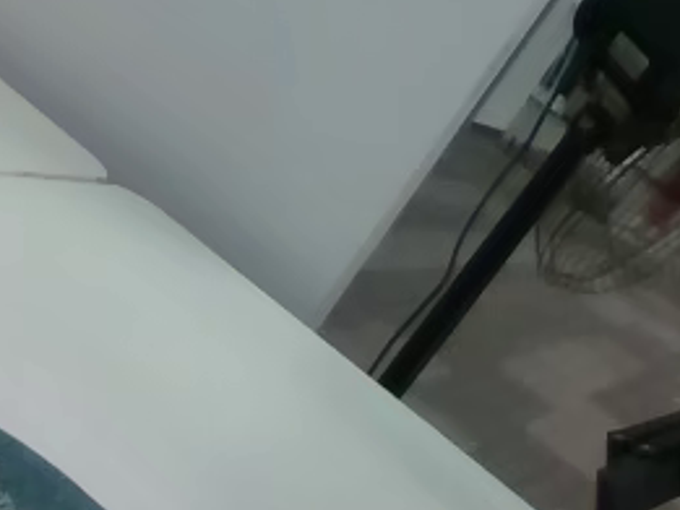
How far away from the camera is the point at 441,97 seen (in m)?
0.967

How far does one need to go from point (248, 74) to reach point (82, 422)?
422mm

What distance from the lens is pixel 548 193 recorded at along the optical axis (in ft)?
6.203

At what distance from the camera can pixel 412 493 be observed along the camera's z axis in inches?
30.57

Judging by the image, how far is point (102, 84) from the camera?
3.358 feet

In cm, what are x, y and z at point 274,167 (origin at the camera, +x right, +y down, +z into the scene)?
(-4.1, -5.5, 99.3)

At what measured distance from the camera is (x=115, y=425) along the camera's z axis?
0.634 m

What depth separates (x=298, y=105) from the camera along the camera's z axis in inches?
38.90

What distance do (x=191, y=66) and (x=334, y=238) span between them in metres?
0.144

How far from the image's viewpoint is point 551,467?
2.957 meters

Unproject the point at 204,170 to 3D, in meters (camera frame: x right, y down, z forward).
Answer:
(-0.086, -0.054, 1.005)

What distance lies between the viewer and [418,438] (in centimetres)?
85.9

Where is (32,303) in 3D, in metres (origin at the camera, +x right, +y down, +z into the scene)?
(-0.136, 0.021, 0.696)

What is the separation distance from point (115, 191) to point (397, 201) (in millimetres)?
174

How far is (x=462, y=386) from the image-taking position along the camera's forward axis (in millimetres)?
3073

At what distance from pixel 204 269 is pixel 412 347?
1028mm
